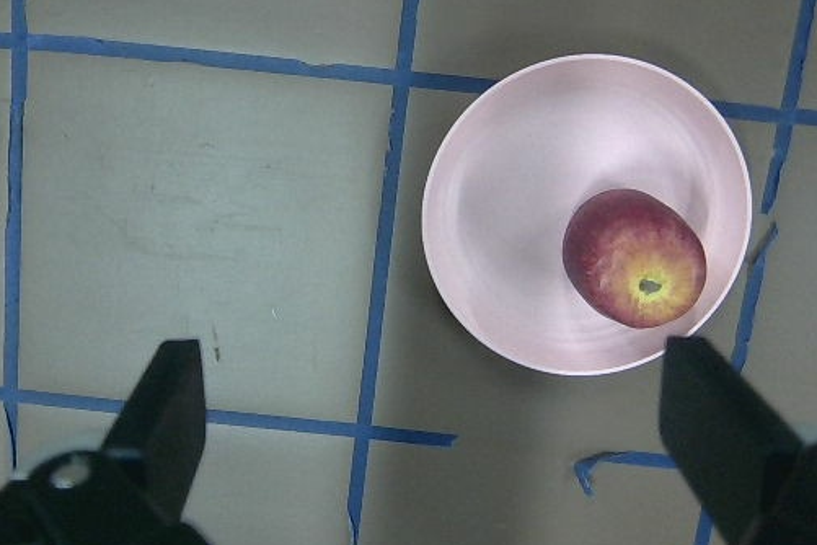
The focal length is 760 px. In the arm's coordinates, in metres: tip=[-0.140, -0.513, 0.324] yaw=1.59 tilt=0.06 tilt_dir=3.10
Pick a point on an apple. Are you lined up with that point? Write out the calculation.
Apple: at (631, 253)
Going straight down, the gripper lands at: (404, 162)
Offset right in the picture ≈ 0.121 m
Offset up in the picture ≈ -0.043 m
Picture right, in the arm's axes = (cos(yaw), sin(yaw)) = (cos(1.59), sin(1.59)) = (-0.019, 1.000)
Picture up, in the arm's axes = (-sin(yaw), cos(yaw)) = (-1.000, -0.019)
Move = offset right × picture right + offset up × picture up = 0.121 × (-0.019, 1.000) + (-0.043) × (-1.000, -0.019) = (0.041, 0.122) m
Target = tip + move = (-0.140, -0.513) + (0.041, 0.122) = (-0.099, -0.391) m
Distance to move = √(0.041² + 0.122²) = 0.129 m
Lined up (within 0.02 m)? 0.129 ≥ 0.02, so no
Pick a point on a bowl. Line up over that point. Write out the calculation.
Bowl: at (569, 128)
Going straight down, the gripper lands at: (404, 162)
Offset right in the picture ≈ 0.101 m
Offset up in the picture ≈ 0.020 m
Picture right, in the arm's axes = (cos(yaw), sin(yaw)) = (cos(1.59), sin(1.59)) = (-0.019, 1.000)
Picture up, in the arm's axes = (-sin(yaw), cos(yaw)) = (-1.000, -0.019)
Move = offset right × picture right + offset up × picture up = 0.101 × (-0.019, 1.000) + 0.020 × (-1.000, -0.019) = (-0.022, 0.101) m
Target = tip + move = (-0.140, -0.513) + (-0.022, 0.101) = (-0.162, -0.412) m
Distance to move = √((-0.022)² + 0.101²) = 0.103 m
Lined up before moving (within 0.02 m)? 0.103 ≥ 0.02, so no
